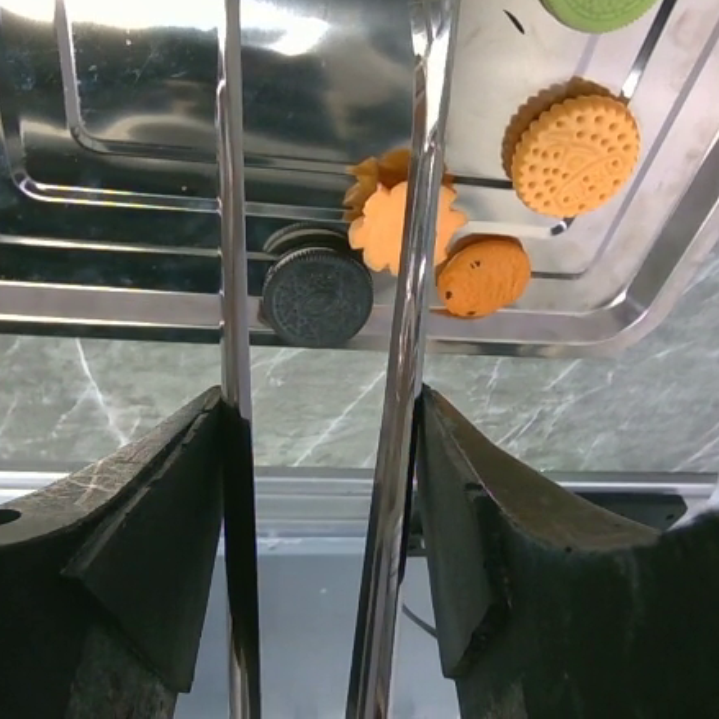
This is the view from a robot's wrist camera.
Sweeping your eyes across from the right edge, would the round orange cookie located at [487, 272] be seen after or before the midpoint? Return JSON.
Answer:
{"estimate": "before"}
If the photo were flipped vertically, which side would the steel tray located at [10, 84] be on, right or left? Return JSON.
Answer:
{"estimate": "left"}
